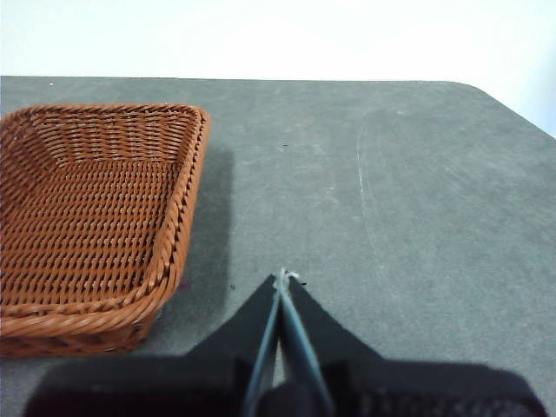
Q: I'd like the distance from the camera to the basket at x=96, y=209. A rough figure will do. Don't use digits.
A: Three hundred forty-nine millimetres.
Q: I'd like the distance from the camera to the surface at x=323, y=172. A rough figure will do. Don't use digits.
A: Four hundred forty-five millimetres.
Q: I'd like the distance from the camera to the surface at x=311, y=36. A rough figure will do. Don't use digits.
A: Six hundred eighty-nine millimetres.
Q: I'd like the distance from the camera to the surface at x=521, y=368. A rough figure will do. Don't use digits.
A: Two hundred forty-four millimetres.
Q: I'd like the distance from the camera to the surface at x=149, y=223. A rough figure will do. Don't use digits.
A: Three hundred thirty-five millimetres.
